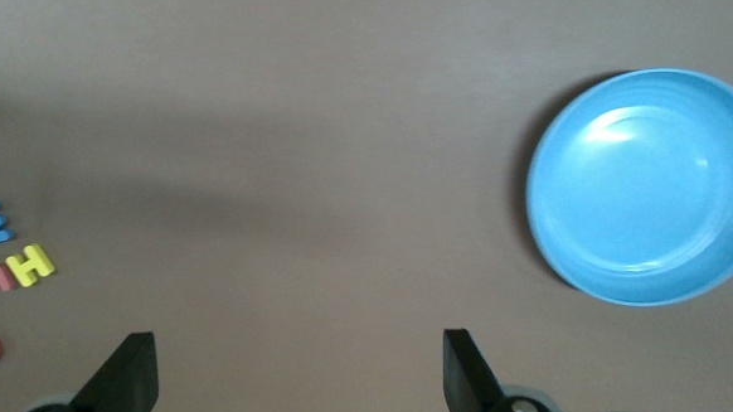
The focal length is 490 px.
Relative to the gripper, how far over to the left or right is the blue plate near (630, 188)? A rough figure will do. right by 27 cm
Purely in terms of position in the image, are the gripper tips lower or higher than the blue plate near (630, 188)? lower
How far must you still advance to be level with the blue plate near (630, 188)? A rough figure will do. ~25 cm
